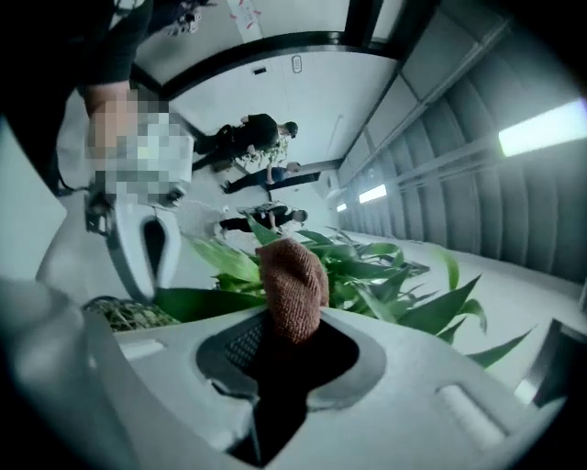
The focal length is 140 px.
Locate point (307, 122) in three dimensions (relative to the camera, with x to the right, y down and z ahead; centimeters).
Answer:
(23.6, -221.5, 227.6)

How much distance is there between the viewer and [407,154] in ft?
5.615

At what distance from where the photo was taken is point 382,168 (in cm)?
252.4

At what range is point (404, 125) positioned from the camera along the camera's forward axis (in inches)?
51.01

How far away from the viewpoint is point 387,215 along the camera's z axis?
8.984 feet

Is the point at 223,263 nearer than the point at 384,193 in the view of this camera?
Yes

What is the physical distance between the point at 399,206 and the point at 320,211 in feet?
10.641

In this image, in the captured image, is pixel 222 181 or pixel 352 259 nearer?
pixel 352 259

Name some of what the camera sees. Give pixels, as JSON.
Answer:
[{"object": "broad leaf", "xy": [206, 302]}, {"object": "cloth", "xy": [292, 285]}]

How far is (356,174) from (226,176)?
336.4 cm

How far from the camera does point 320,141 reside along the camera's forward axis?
9.991 ft

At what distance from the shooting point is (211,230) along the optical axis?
2.190 m

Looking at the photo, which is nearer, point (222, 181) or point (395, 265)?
point (395, 265)

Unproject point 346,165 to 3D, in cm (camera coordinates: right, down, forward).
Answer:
(146.7, -201.4, 364.0)

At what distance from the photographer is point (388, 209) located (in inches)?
104.71

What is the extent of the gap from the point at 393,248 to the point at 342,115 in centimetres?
304.0

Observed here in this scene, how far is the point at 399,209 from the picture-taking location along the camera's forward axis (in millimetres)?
2292

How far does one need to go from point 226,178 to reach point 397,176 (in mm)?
3578
